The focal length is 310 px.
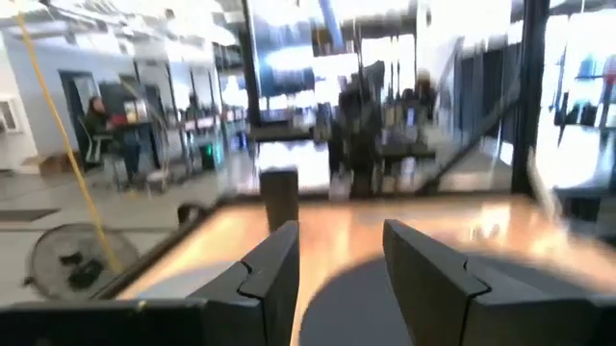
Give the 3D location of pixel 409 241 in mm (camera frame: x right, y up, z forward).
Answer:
(27, -18, 86)

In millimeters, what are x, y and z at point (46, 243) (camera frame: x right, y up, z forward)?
(-1401, -358, 1637)

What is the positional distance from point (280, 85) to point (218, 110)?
12.939ft

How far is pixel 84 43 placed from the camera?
14.650ft

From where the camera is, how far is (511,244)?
520 mm

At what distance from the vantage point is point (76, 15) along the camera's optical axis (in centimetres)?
432.1

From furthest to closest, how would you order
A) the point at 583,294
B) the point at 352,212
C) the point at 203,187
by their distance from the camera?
1. the point at 203,187
2. the point at 352,212
3. the point at 583,294

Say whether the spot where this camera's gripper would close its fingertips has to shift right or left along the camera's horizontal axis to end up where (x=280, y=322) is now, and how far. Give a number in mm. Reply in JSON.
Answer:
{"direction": "left", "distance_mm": 17}

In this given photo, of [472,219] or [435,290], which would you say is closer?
[435,290]

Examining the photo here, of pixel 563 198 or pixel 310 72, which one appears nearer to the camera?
pixel 563 198

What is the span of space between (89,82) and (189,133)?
5.161ft

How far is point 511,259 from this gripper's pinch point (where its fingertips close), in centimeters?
48.4

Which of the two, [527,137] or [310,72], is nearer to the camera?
[527,137]

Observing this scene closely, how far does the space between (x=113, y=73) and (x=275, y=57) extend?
448.5cm

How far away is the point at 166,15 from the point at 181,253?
5069 mm

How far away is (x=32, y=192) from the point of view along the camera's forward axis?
15.138 feet

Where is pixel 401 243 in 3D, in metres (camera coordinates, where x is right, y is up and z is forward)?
(0.026, -0.019, 0.089)

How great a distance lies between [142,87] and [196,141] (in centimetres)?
115.3

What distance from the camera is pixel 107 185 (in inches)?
184.74

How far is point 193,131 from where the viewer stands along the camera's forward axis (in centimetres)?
492.2

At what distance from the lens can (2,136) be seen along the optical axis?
191.24 inches

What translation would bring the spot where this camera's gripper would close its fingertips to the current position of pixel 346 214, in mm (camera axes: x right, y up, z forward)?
(71, -69, 605)

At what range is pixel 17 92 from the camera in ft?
15.71

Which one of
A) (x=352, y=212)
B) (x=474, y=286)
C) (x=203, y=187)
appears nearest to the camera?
(x=474, y=286)

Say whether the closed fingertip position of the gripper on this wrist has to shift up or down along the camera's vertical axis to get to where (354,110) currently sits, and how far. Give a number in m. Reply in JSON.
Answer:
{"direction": "up", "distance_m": 0.147}

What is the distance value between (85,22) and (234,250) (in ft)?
17.68

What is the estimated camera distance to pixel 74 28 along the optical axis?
14.322 ft
